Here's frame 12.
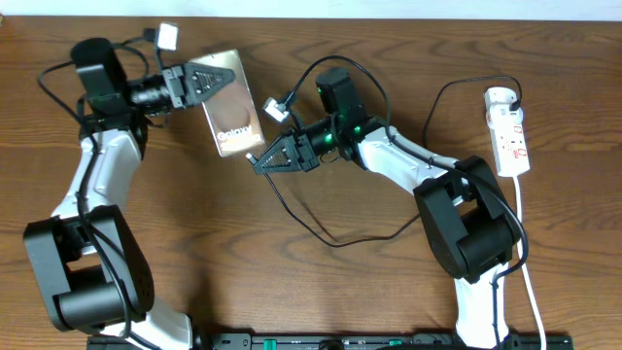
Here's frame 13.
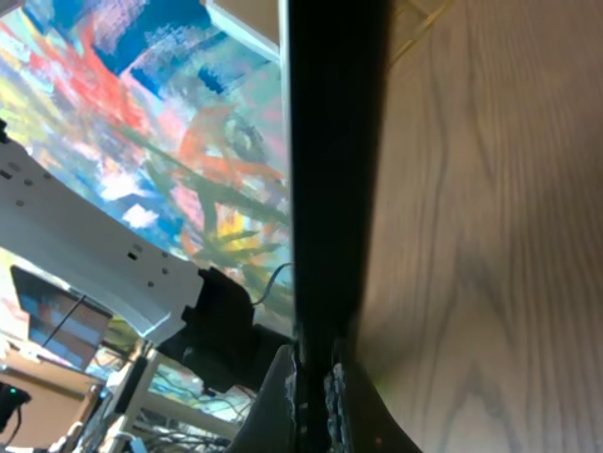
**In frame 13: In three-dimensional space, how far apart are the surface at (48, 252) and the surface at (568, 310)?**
34.9 centimeters

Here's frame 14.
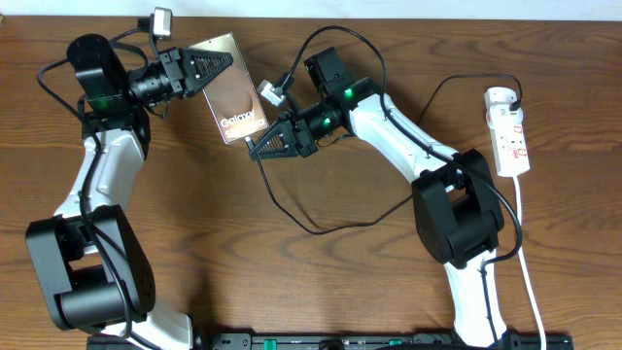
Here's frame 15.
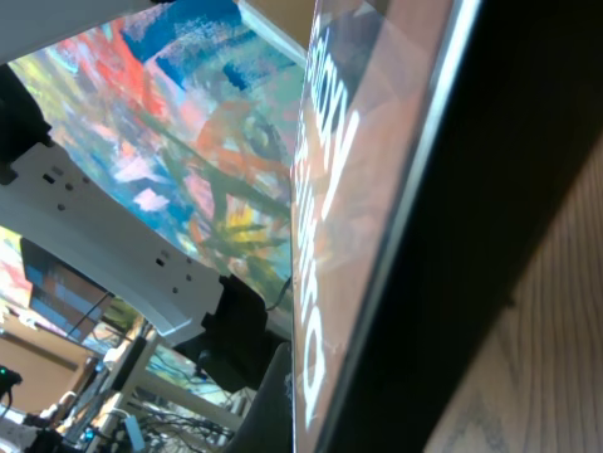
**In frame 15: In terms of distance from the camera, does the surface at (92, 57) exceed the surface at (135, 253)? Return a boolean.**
True

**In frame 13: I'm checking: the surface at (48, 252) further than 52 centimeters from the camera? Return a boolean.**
False

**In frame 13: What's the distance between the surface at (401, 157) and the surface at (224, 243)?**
91.2 centimeters

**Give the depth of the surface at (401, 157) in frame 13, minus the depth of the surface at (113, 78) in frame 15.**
-46.2 centimeters

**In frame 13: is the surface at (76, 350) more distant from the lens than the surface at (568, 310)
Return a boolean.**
True

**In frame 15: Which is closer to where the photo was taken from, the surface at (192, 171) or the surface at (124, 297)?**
The surface at (124, 297)

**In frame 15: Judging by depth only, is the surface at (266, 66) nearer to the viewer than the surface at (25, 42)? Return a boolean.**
False

